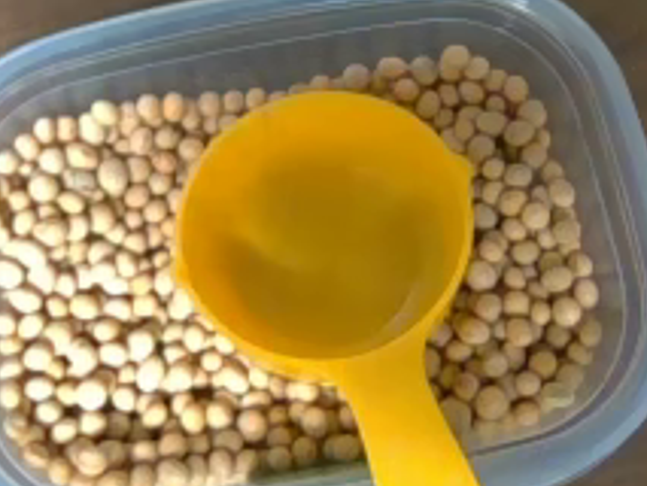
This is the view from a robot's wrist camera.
How far does the surface at <22, 138> lie from the point of view of this shot?
Answer: 22.9 cm
Depth estimate for the surface at <214, 441>, please.
Answer: 22.6 cm
Depth reading at the surface at <168, 10>?
Answer: 22.0 cm
